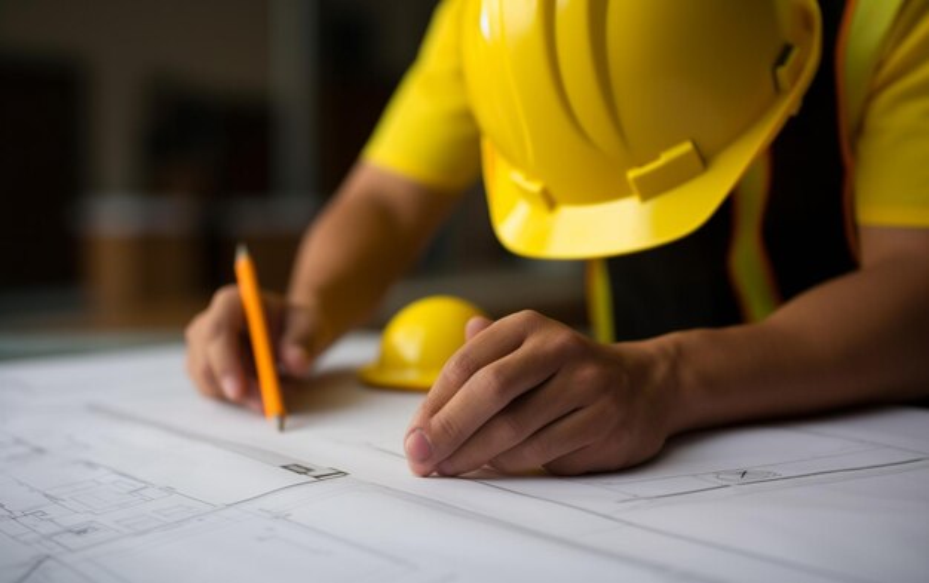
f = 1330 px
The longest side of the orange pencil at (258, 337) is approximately 13 cm.
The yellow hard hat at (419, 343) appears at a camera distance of 97 cm.
